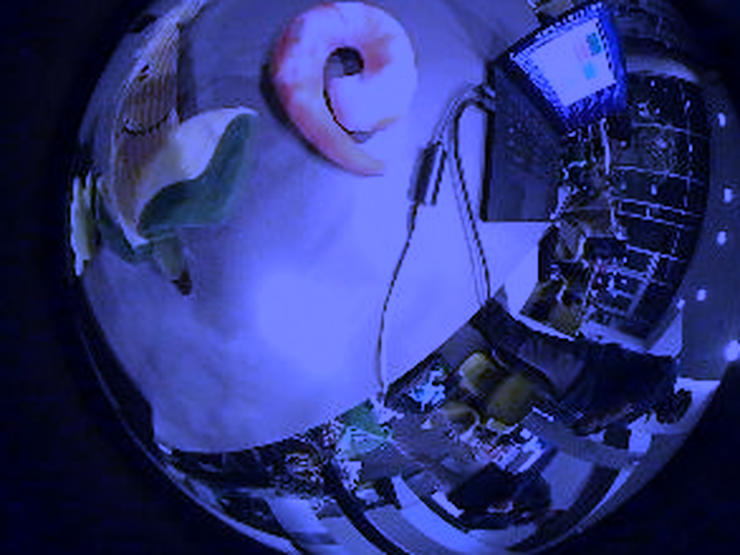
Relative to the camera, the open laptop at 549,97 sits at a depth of 132 mm.
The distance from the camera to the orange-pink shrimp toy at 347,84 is 91 mm.
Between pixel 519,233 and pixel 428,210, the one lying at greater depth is pixel 519,233.
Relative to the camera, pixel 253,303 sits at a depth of 160 mm.
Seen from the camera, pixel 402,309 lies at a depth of 229 mm.
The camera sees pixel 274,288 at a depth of 162 mm.
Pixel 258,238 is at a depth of 141 mm.
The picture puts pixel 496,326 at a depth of 682 mm.
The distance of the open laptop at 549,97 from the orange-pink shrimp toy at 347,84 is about 392 mm.
